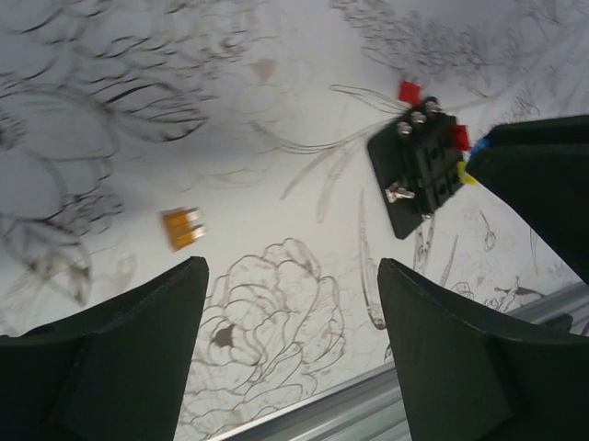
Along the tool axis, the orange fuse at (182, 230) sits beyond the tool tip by 3cm.
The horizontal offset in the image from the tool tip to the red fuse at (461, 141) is 12cm right.
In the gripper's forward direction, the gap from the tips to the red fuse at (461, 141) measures 12cm.
